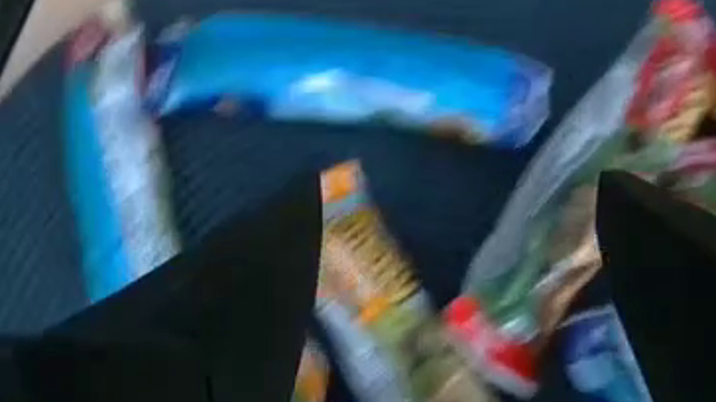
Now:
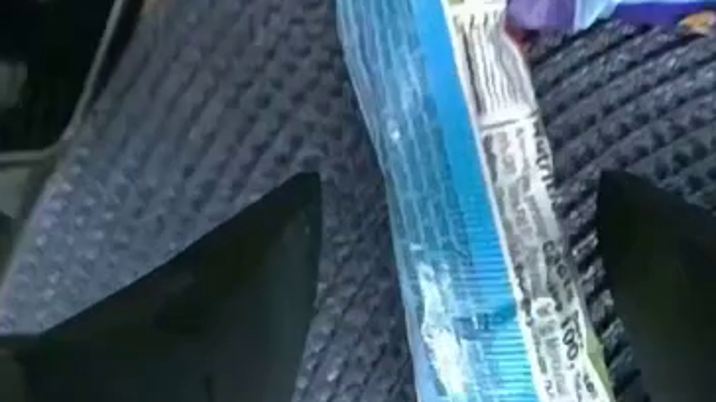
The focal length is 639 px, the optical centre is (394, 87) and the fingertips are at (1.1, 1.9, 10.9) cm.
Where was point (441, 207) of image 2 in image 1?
[96, 200]
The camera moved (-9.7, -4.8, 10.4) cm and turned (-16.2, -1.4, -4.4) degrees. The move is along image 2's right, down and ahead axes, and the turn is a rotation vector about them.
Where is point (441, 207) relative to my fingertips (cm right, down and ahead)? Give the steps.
Same point in image 1: (96, 200)
Lens distortion: small
Corrected for the turn = (96, 200) rotated by (16.2, 1.4, 4.4) degrees = (115, -4)
Disparity in x = 115 - 441 = -326 px
Pixels from centre = 115 - 394 = -279 px
Depth = (focal length · move right - pixels from centre · move ahead) / disparity = (639 · (-9.7) - (-279) · 10.4) / (-326) = (-6198.3 - (-2901.6)) / (-326) = -3296.7 / (-326) = 10.1 cm
Right of the camera = (x - centre x) · depth / focal length = (441 - 394) · 10.1 / 639 = 0.7 cm
Down from the camera = (y - centre y) · depth / focal length = (207 - 87) · 10.1 / 639 = 1.9 cm
Offset = (right, down, depth) - fingertips = (0.7, 1.9, 10.1) - (1.1, 1.9, 10.9) = (-0.4, 0.0, -0.8) cm
Would the fingertips close on that exact spot? yes
